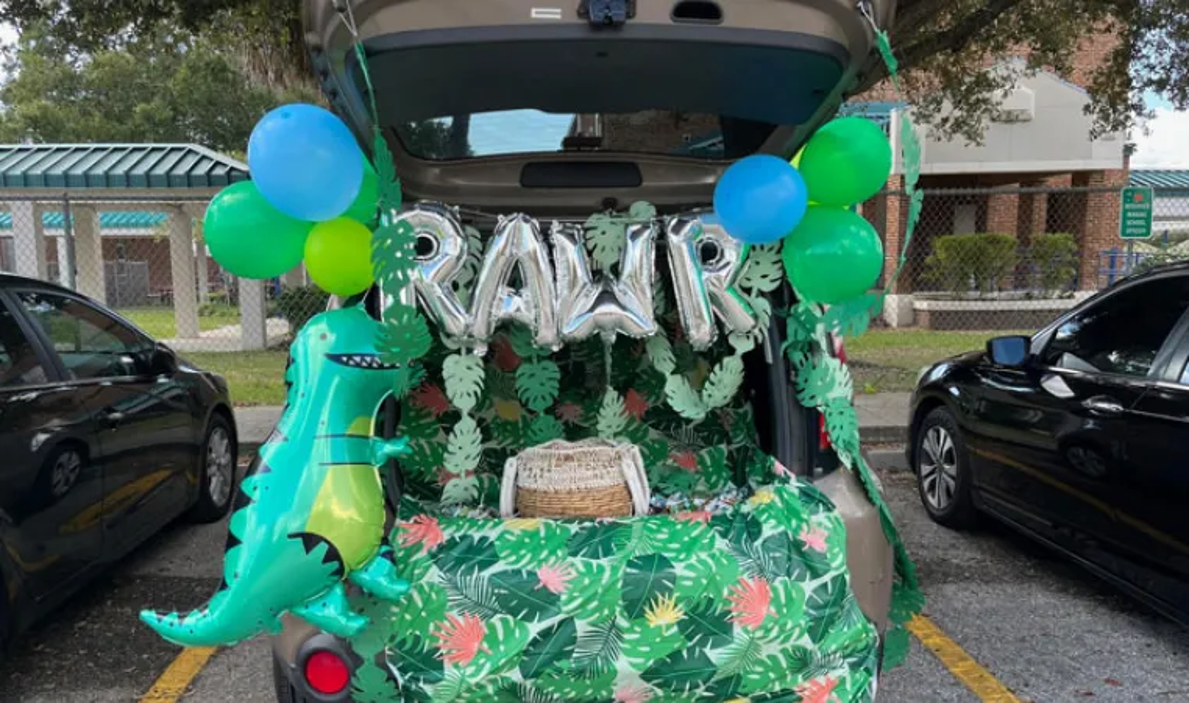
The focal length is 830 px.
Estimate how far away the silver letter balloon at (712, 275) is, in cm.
230.5
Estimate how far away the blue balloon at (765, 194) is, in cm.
218.4
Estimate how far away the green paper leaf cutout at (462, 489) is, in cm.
271.1
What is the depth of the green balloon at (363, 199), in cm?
226.0
